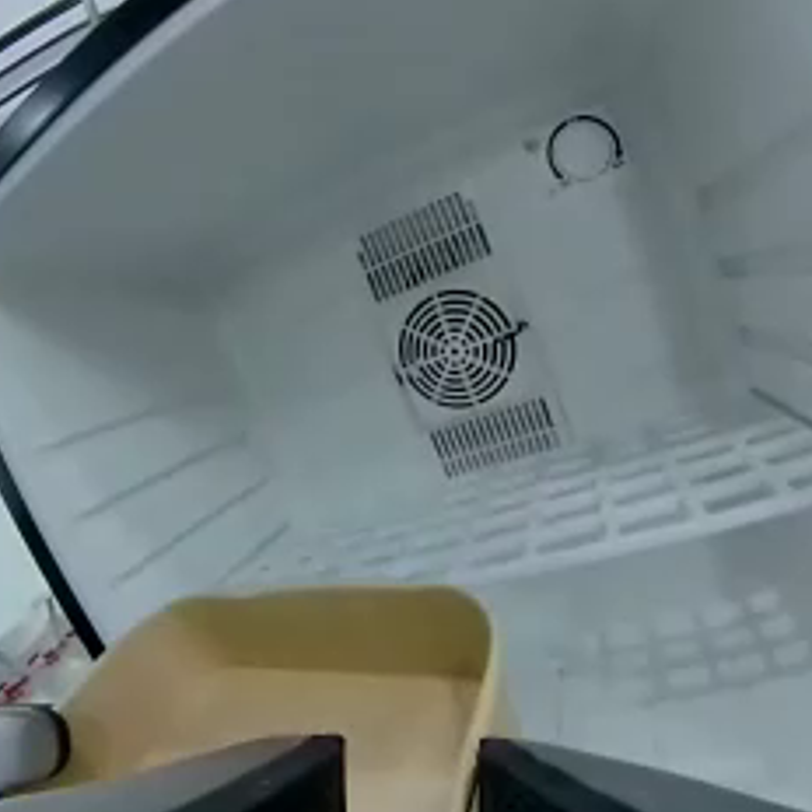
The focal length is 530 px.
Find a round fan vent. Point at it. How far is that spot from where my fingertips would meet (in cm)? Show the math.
Where the fingertips would meet: at (367, 735), depth: about 10.7 cm
Round fan vent: at (460, 341), depth: about 34.5 cm
Forward = object depth - fingertip depth = 34.5 - 10.7 = 23.8 cm
Right of the fingertips: about 4.7 cm
Down from the fingertips: about -15.0 cm
Distance = sqrt(forward^2 + right^2 + down^2) = sqrt(23.8^2 + 4.7^2 + (-15.0)^2) = 28.5 cm
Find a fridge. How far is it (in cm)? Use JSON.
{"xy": [624, 204], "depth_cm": 29.4}
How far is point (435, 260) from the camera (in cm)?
34.3
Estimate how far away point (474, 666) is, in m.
0.152
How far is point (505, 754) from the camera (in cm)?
9.9
